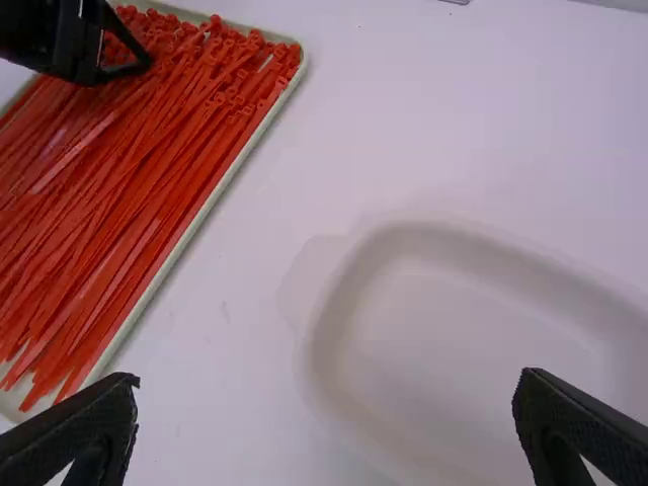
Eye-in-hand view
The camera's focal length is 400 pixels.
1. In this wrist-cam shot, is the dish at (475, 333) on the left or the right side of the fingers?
right
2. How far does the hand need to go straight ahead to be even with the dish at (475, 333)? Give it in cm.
12.9 centimeters
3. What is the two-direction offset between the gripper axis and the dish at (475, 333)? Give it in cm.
9.2 centimeters to the right; 8.4 centimeters down
